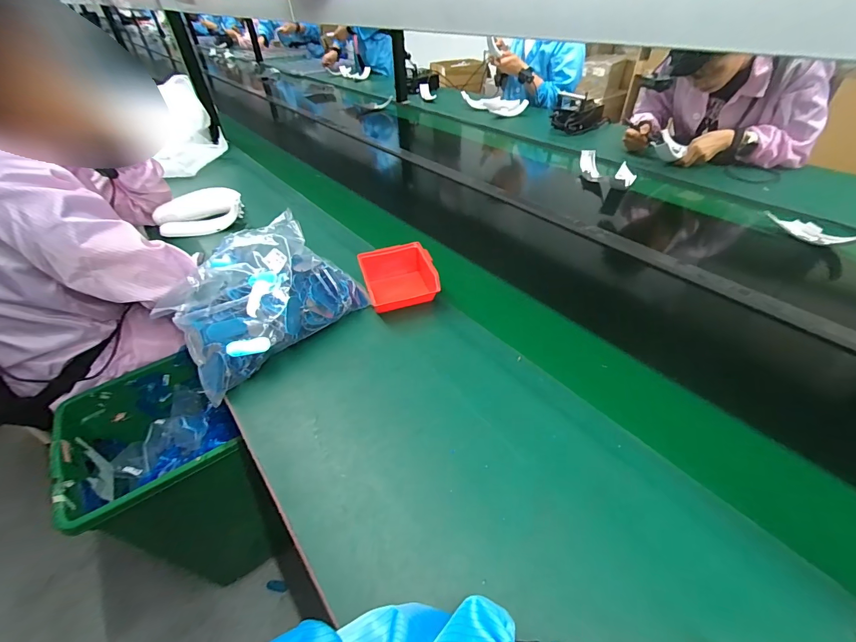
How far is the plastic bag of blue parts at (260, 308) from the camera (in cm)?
63.0
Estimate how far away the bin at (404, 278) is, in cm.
68.7
